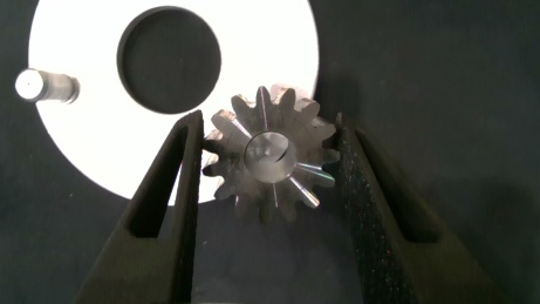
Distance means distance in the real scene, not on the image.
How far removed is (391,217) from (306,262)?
0.12 metres

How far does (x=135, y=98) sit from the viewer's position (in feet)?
0.59

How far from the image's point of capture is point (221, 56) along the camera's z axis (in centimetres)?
17.4

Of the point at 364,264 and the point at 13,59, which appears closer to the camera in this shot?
the point at 364,264

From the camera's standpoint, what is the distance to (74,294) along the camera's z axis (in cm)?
19.1

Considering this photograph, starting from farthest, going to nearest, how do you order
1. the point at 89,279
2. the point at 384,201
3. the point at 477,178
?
the point at 477,178 > the point at 384,201 > the point at 89,279

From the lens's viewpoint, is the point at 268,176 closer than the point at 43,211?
Yes

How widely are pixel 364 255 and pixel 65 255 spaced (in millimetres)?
159

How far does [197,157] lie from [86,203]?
118mm

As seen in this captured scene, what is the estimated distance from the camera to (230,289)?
0.635ft

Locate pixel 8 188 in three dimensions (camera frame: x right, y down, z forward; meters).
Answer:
(-0.134, 0.019, 0.184)

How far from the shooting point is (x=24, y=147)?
7.13 inches

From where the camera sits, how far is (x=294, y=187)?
116mm

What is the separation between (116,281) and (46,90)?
12.0 cm

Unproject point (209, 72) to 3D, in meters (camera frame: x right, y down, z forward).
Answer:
(-0.029, -0.038, 0.179)

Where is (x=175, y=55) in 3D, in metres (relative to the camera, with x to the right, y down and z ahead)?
(-0.046, -0.046, 0.178)

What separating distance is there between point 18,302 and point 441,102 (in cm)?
23.6

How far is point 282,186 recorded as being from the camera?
0.12m

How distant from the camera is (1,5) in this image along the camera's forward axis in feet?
0.57

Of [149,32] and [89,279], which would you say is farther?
[149,32]

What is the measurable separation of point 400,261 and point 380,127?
0.12 meters

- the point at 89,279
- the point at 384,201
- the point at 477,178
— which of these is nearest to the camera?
the point at 89,279

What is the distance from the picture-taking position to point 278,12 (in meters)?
0.17
